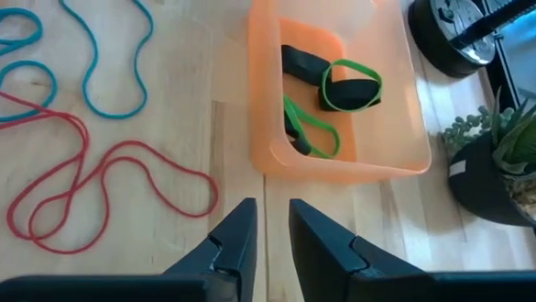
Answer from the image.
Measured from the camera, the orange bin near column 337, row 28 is 0.32 metres away.
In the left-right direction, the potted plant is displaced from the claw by 0.21 metres to the right.
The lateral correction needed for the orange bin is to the right.
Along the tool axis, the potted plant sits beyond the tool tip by 0.15 metres.
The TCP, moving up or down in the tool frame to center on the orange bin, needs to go 0.08 metres up.
